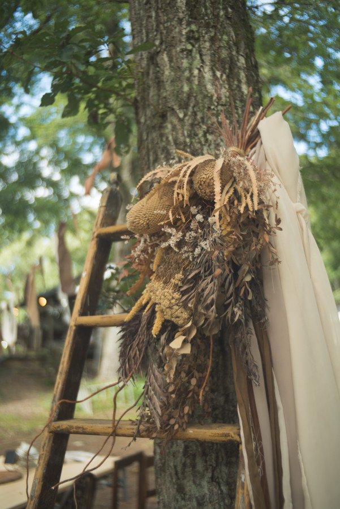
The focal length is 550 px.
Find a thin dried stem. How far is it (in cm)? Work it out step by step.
Pixel: (209, 366)
Edges: (201, 405), (211, 327)
Size in pixels = √((211 - 201)² + (405 - 327)²) = 79 px
True size ≈ 17.1 cm
Distance from the camera = focal length × true size / size in pixels = 550 × 17.1 / 79 = 119.1 cm
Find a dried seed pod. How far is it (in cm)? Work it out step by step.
Pixel: (151, 210)
Edges: (133, 231), (173, 184)
Size in pixels = √((173 - 133)² + (231 - 184)²) = 62 px
True size ≈ 14.2 cm
Distance from the camera = focal length × true size / size in pixels = 550 × 14.2 / 62 = 126.0 cm
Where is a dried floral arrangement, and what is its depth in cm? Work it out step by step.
Pixel: (196, 271)
Edges: (156, 435), (249, 90)
Size in pixels = √((249 - 156)² + (435 - 90)²) = 357 px
True size ≈ 79.5 cm
Distance from the camera = focal length × true size / size in pixels = 550 × 79.5 / 357 = 122.5 cm
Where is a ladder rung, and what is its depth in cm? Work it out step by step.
Pixel: (130, 429)
Edges: (51, 426), (239, 434)
Size in pixels = √((239 - 51)² + (434 - 426)²) = 188 px
True size ≈ 42.8 cm
Distance from the camera = focal length × true size / size in pixels = 550 × 42.8 / 188 = 125.2 cm
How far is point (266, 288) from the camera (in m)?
1.25
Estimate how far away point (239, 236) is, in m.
1.14
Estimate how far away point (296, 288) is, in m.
1.20
